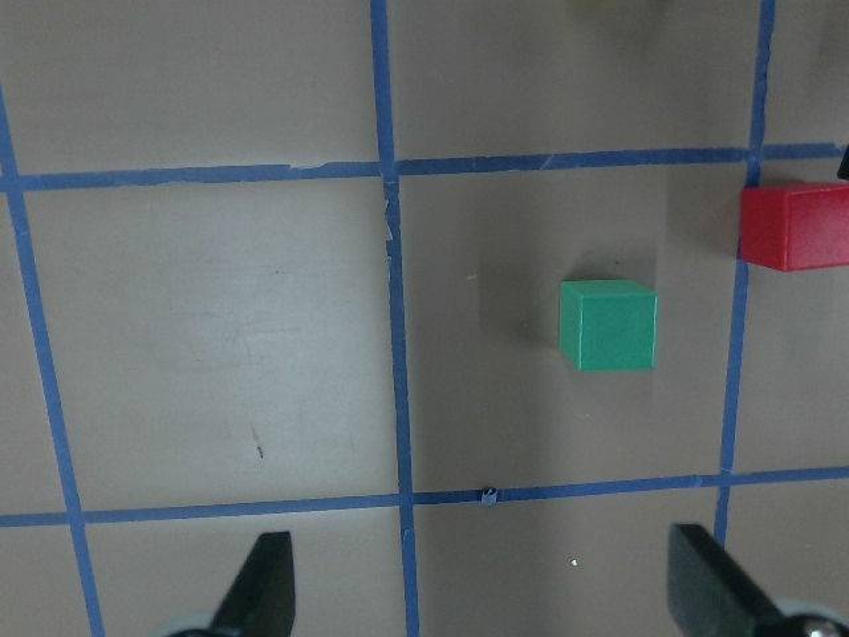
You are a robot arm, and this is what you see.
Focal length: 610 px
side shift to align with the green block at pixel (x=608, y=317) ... right 10.1 centimeters
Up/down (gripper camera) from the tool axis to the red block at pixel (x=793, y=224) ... up
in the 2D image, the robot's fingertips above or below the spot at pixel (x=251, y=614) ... above
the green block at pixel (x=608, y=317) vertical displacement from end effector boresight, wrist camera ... up 3.5 centimeters
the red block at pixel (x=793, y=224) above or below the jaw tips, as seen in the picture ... above
